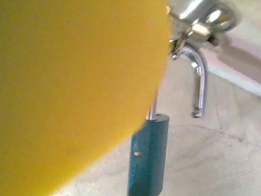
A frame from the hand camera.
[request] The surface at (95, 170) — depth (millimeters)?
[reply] 135 mm
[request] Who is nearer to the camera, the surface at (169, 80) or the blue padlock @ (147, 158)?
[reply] the blue padlock @ (147, 158)
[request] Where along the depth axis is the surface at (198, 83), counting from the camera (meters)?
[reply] 0.127 m
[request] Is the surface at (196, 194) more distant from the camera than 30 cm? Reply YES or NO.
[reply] NO
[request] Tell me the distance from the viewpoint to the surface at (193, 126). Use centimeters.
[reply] 12.7 cm
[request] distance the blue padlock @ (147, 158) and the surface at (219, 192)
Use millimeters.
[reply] 63 mm
